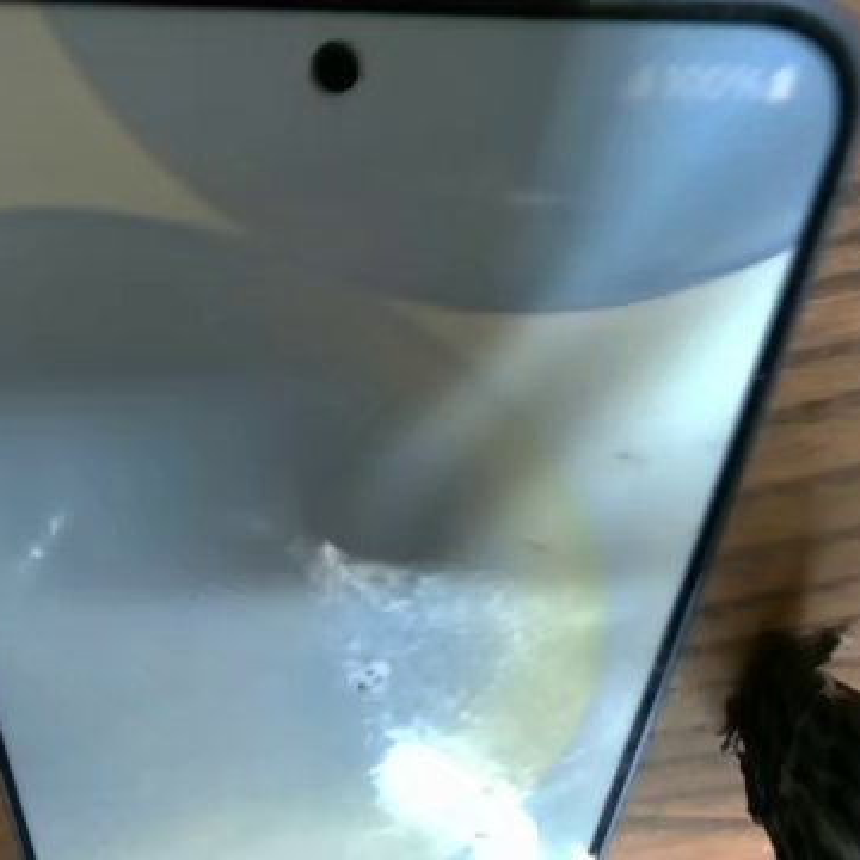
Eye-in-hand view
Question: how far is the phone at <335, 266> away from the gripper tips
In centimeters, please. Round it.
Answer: 6 centimeters.

